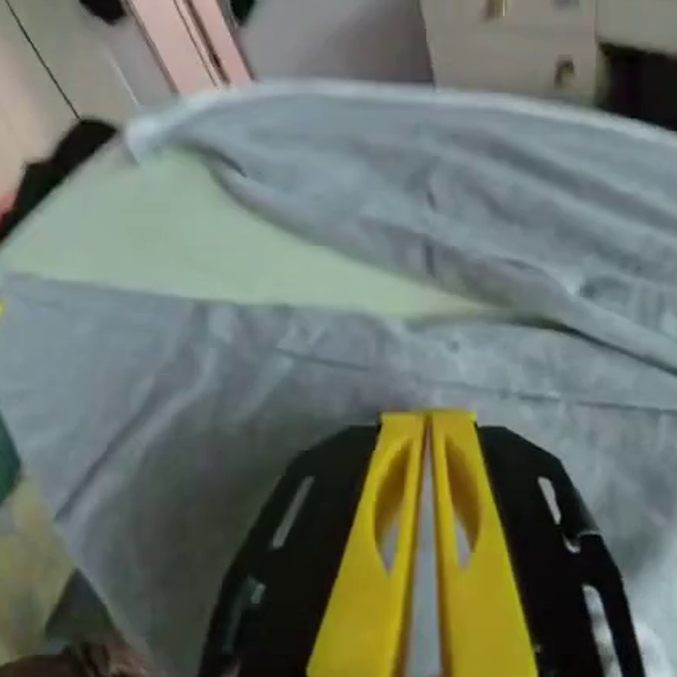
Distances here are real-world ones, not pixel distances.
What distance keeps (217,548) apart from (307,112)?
40.8 cm

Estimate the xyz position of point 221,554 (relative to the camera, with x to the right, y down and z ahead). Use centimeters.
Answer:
(-5.8, 9.8, 19.2)

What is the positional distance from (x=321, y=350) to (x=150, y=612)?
0.16 metres

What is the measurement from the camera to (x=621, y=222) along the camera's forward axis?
8.91 inches

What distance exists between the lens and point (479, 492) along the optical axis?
8.1cm

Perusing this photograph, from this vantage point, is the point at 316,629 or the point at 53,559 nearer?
the point at 316,629

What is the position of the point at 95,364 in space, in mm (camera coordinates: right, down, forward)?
(-175, 13, 302)

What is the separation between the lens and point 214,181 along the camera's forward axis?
0.40 metres

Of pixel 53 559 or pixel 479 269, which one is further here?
pixel 53 559

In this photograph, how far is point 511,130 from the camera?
1.025 ft

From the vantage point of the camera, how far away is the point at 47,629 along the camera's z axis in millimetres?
577

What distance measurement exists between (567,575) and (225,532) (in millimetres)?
173

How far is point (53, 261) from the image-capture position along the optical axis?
441mm

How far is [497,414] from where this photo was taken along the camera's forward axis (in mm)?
193

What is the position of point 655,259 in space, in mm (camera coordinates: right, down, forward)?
(171, -51, 205)

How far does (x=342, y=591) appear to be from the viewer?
0.07 meters

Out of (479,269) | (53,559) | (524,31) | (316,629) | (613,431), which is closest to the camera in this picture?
(316,629)

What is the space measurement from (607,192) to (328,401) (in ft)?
0.70

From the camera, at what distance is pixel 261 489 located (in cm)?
20.5

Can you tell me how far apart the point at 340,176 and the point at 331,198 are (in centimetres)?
2.9

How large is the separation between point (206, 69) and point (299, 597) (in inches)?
133.21

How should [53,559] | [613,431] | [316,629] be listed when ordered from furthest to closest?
[53,559] → [613,431] → [316,629]

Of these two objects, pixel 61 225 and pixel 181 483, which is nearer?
pixel 181 483
